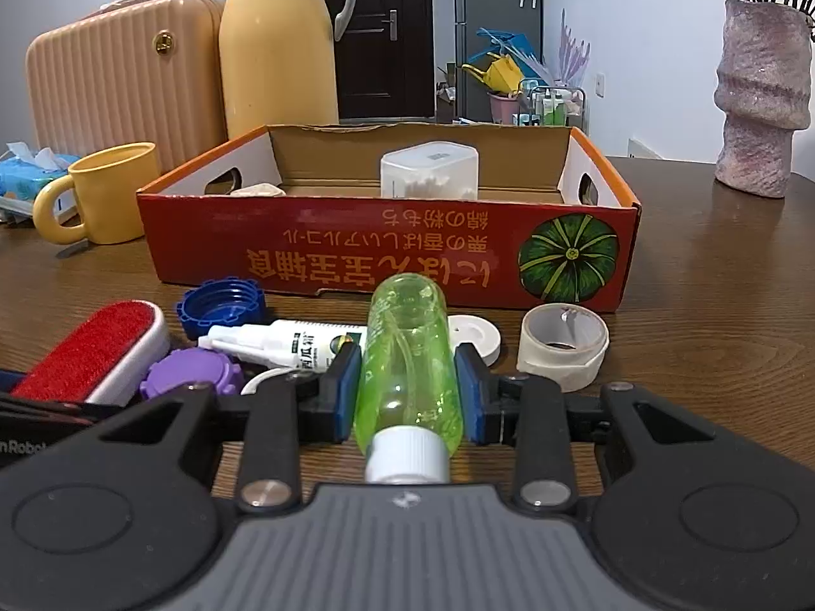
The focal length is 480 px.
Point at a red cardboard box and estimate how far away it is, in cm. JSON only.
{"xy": [550, 226], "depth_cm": 25.4}
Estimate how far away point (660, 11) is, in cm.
112.2
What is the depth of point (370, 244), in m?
0.278
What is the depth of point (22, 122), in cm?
267.9
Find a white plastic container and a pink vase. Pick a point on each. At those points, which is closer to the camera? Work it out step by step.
White plastic container: pixel (437, 168), depth ≈ 28.1 cm
Pink vase: pixel (763, 93), depth ≈ 42.1 cm
Compare the depths: 28.1 < 42.1
Closer to the camera: white plastic container
